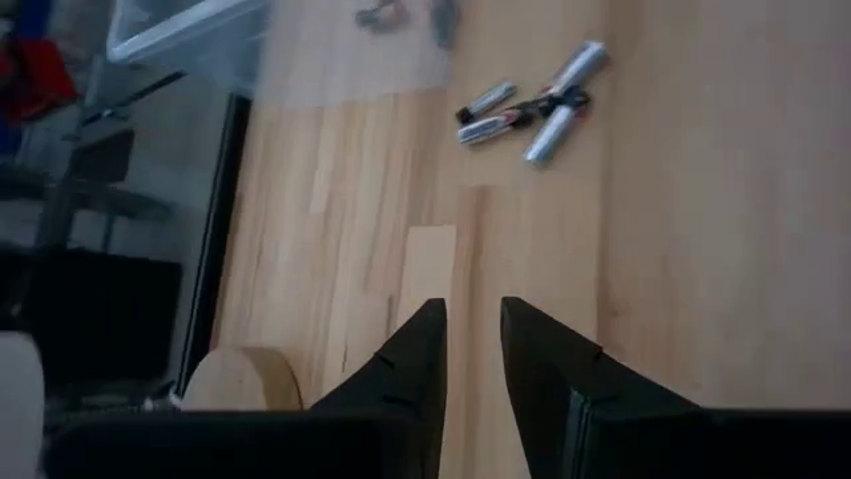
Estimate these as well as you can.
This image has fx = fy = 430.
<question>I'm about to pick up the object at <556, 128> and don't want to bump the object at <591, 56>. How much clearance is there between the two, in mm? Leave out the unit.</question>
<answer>9</answer>
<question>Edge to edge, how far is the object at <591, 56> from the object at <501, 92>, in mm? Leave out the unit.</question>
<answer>29</answer>
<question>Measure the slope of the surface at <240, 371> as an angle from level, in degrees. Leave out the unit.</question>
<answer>5</answer>
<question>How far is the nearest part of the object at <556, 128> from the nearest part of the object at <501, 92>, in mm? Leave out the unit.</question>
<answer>41</answer>
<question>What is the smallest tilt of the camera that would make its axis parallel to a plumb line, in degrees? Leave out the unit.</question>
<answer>38</answer>
